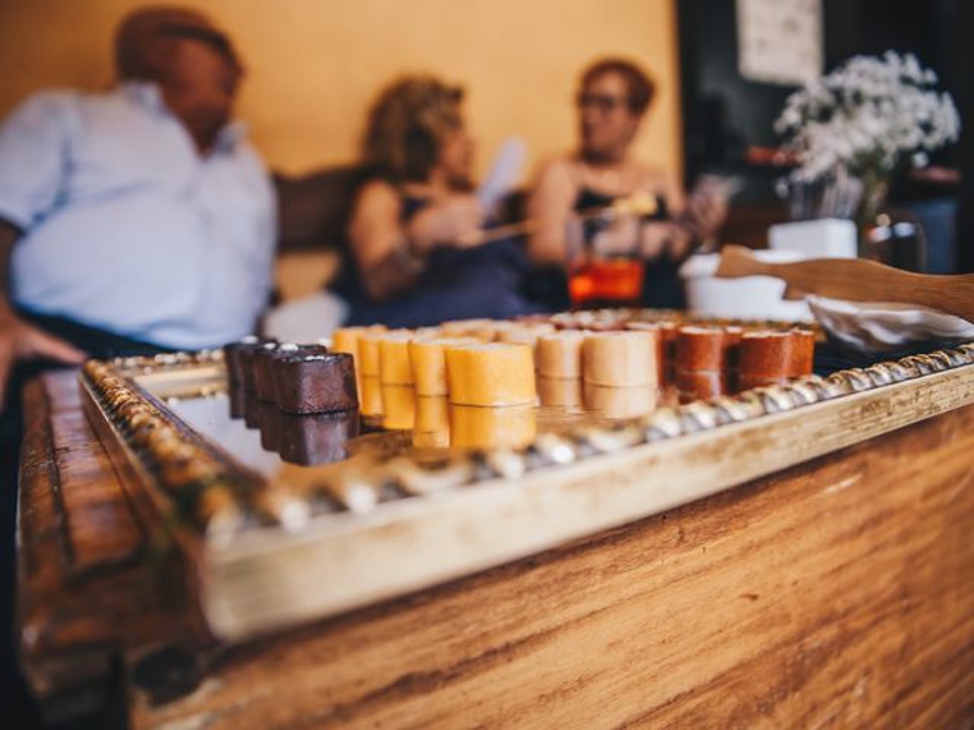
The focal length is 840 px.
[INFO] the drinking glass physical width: 84 millimetres.
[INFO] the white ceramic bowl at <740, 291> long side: 124 millimetres.
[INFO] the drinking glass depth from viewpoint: 959 millimetres.
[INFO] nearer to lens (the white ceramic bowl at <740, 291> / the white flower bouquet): The white ceramic bowl.
